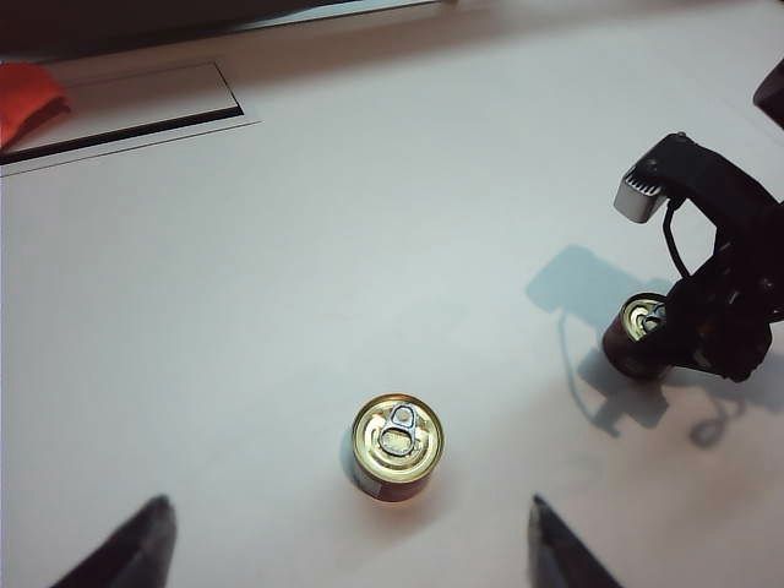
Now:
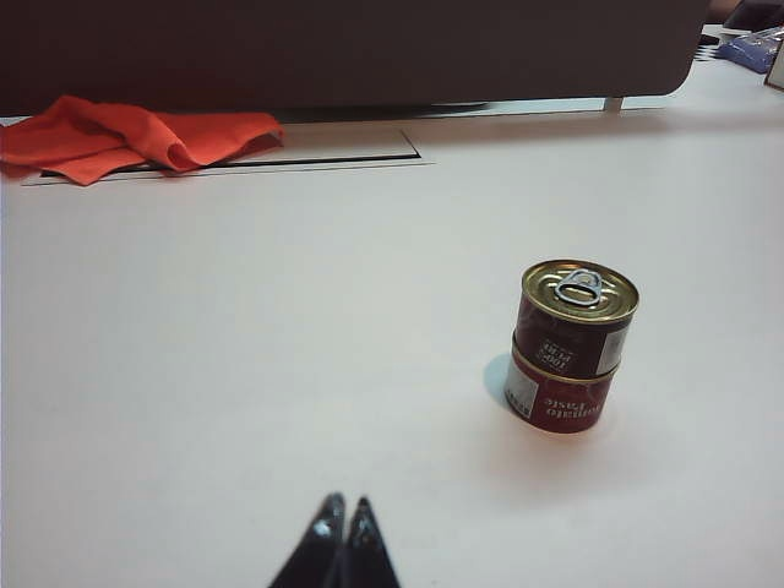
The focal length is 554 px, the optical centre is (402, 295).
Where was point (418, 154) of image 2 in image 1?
[238, 107]
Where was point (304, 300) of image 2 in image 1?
[142, 382]
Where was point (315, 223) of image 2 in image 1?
[134, 252]
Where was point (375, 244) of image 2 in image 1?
[208, 277]
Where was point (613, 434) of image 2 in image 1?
[444, 493]
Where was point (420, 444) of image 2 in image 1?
[282, 549]
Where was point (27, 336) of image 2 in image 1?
out of view
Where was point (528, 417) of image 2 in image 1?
[374, 497]
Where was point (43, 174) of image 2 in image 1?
out of view
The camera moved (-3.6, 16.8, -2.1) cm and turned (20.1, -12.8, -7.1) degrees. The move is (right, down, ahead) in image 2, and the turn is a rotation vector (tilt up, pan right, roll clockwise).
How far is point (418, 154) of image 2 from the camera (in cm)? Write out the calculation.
Same point in image 1: (238, 107)
Lens distortion: small
Corrected for the turn = (238, 107) rotated by (-20.1, 12.8, 7.1) degrees = (383, 302)
Disparity in y = 302 - 154 = 148 px
Pixels from centre = 302 - 295 = 7 px
Depth = (focal length * move down - pixels from centre * move ahead) / disparity = (554 * 16.8 - 7 * (-2.1)) / 148 = (9307.2 - (-14.7)) / 148 = 9321.9 / 148 = 63.0 cm
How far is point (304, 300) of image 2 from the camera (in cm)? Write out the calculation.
Same point in image 1: (142, 382)
Lens distortion: small
Corrected for the turn = (142, 382) rotated by (-20.1, 12.8, 7.1) degrees = (241, 557)
Disparity in y = 557 - 300 = 257 px
Pixels from centre = 557 - 295 = 262 px
Depth = (focal length * move down - pixels from centre * move ahead) / disparity = (554 * 16.8 - 262 * (-2.1)) / 257 = (9307.2 - (-550.2)) / 257 = 9857.4 / 257 = 38.4 cm
